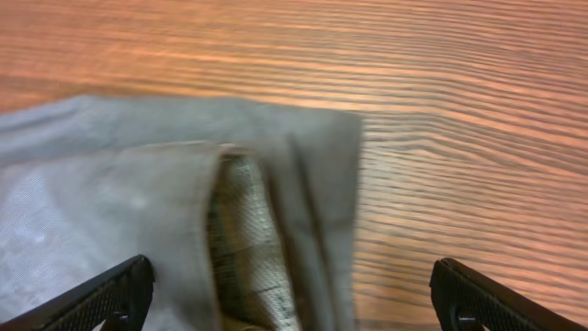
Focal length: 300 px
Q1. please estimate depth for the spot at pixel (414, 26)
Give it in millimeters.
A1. Approximately 165 mm.

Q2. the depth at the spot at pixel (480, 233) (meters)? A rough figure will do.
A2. Roughly 0.15 m from the viewpoint.

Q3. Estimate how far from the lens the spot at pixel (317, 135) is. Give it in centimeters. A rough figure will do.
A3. The camera is 16 cm from the spot at pixel (317, 135).

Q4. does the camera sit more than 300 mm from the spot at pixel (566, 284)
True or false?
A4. False.

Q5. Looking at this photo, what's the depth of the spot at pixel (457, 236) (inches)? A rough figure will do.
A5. 6 in, roughly.

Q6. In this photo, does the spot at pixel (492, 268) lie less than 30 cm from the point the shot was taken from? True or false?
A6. True.

